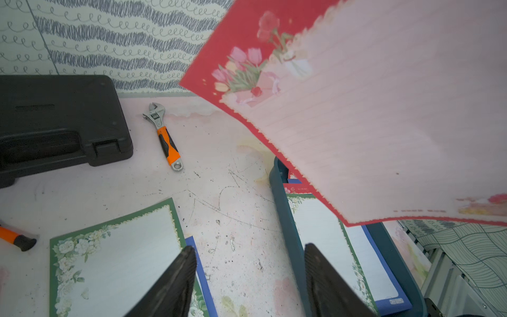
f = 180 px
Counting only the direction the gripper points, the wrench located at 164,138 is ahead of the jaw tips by 13 in.
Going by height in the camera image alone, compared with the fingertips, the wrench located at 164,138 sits higher.
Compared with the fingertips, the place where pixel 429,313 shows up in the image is lower.
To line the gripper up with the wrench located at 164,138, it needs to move 8 in to the left.
